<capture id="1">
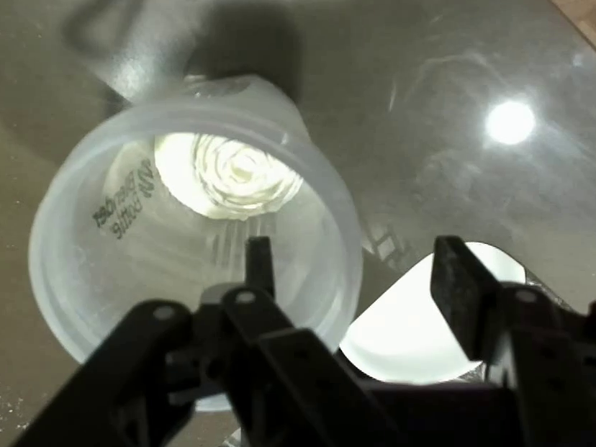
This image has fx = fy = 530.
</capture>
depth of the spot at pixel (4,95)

250 millimeters

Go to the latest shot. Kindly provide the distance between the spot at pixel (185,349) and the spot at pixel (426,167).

192 millimeters

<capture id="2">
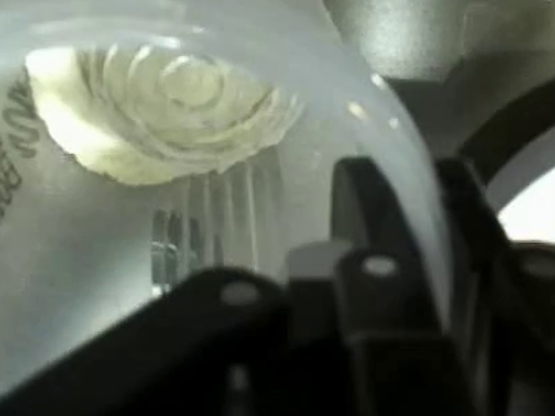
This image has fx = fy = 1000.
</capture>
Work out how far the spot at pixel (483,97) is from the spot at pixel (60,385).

292 millimeters

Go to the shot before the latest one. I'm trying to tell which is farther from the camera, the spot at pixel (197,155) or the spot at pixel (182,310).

the spot at pixel (197,155)

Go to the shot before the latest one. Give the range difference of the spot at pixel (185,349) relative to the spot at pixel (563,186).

-167 millimeters

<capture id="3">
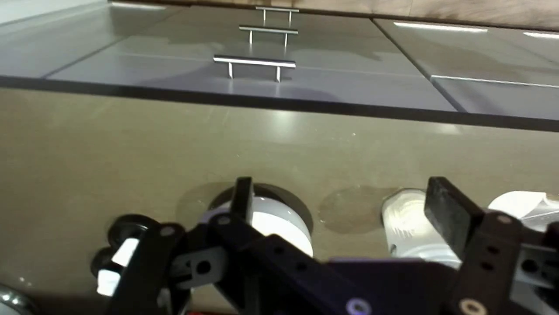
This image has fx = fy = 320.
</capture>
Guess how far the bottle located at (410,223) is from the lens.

408 millimeters

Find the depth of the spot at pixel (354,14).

1162 millimeters

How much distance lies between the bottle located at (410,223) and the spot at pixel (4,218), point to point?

640 millimeters

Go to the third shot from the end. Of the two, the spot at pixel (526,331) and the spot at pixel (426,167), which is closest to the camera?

the spot at pixel (526,331)

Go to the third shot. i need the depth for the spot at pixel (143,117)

415 millimeters

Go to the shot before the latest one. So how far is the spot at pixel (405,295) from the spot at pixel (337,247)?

22 millimeters

